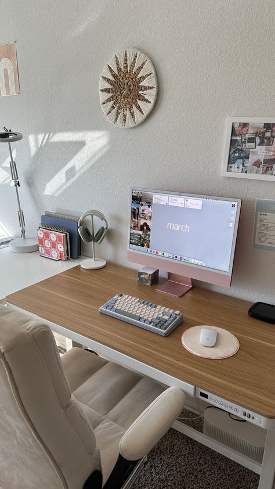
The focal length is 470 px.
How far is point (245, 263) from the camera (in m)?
2.04
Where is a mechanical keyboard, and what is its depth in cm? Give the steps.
Location: (143, 313)
Edges: (103, 304), (180, 323)
Apparent span = sqrt((180 - 103)^2 + (323 - 304)^2) = 79 px
Actual span ≈ 31.7 cm
Distance from the camera = focal length * actual span / apparent span = 470 * 31.7 / 79 = 188.6 cm
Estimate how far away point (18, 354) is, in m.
1.18
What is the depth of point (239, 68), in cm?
186.3
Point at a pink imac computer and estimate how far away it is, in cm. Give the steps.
Location: (184, 237)
Edges: (130, 217), (232, 254)
Apparent span = sqrt((232 - 130)^2 + (254 - 217)^2) = 109 px
Actual span ≈ 46.8 cm
Distance from the camera = focal length * actual span / apparent span = 470 * 46.8 / 109 = 201.8 cm
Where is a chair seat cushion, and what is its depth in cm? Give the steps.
Location: (108, 399)
Edges: (86, 350), (115, 461)
Apparent span = sqrt((115 - 86)^2 + (461 - 350)^2) = 115 px
Actual span ≈ 44.7 cm
Distance from the camera = focal length * actual span / apparent span = 470 * 44.7 / 115 = 182.7 cm
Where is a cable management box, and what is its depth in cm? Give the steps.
Location: (235, 433)
Edges: (204, 415), (263, 449)
Apparent span = sqrt((263 - 204)^2 + (449 - 415)^2) = 68 px
Actual span ≈ 29.3 cm
Distance from the camera = focal length * actual span / apparent span = 470 * 29.3 / 68 = 202.5 cm
